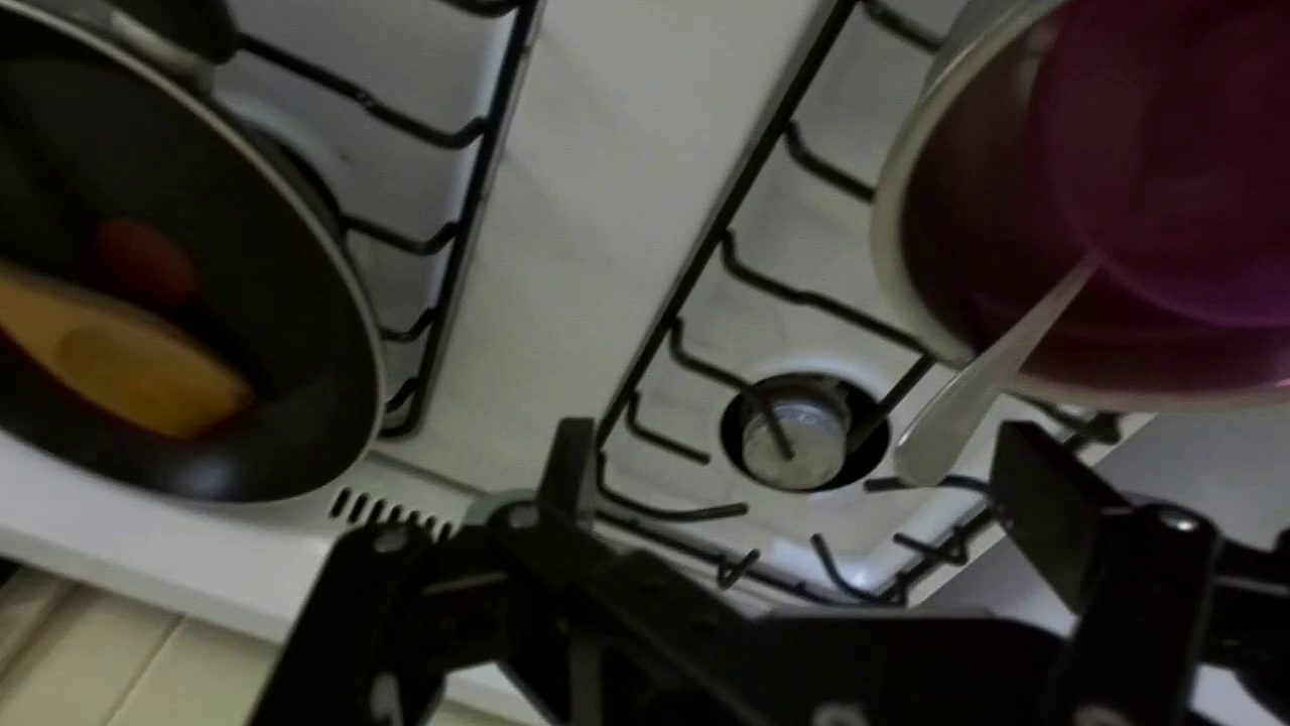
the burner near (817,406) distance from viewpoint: 0.423 m
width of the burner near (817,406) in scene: 0.096 m
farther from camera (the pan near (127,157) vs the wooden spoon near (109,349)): the wooden spoon
